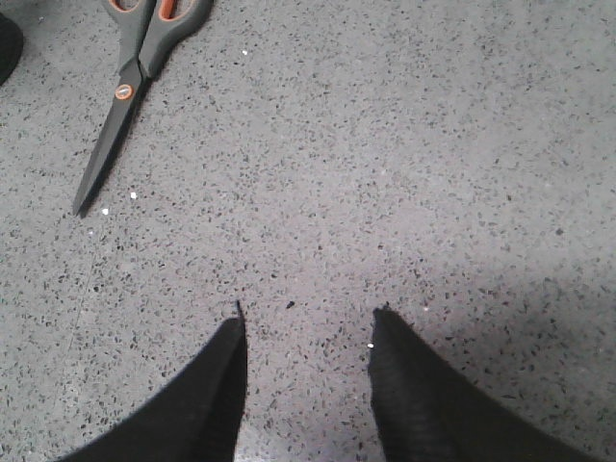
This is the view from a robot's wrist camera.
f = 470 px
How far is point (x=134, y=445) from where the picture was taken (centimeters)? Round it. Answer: about 7cm
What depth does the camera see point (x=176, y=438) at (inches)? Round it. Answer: about 3in
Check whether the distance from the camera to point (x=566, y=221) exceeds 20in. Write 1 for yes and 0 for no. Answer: 0
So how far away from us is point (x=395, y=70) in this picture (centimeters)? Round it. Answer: about 27cm
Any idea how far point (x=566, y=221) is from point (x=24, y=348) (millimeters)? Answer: about 277mm
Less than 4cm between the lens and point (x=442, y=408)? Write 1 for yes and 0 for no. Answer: 0
